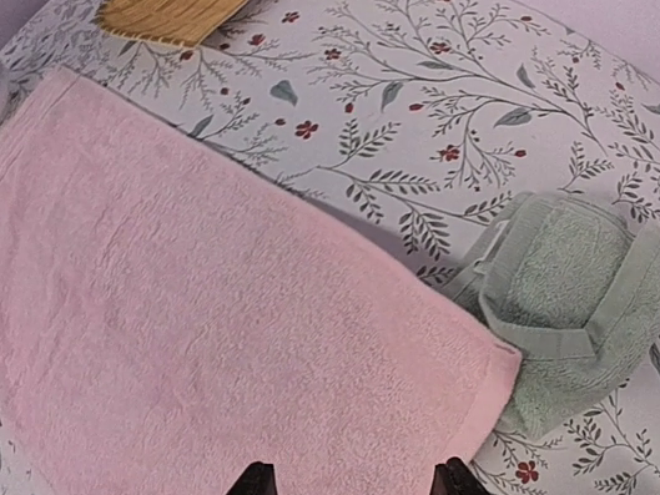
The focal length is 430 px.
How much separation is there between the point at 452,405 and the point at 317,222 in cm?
14.5

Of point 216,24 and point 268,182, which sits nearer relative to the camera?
point 268,182

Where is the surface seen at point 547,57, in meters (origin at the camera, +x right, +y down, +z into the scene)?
(0.178, -0.160, 0.298)

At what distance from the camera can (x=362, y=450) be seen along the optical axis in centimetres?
22.9

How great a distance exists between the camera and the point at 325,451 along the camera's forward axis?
0.233 meters

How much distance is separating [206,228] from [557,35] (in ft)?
1.101

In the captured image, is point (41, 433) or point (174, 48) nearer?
point (41, 433)

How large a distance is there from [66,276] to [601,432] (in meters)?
0.413

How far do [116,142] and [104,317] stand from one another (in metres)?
0.164

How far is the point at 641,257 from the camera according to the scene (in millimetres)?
185

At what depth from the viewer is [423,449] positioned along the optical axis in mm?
222

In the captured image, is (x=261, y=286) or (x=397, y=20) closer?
(x=261, y=286)

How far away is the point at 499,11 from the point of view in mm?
324

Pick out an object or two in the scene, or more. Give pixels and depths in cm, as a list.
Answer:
- green towel (572, 302): 19.1 cm

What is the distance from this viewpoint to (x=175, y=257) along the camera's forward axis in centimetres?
29.8

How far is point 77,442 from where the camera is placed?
0.263m

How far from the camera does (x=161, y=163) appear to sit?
1.087ft

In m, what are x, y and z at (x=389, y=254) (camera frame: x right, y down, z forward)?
(0.038, 0.005, 0.266)
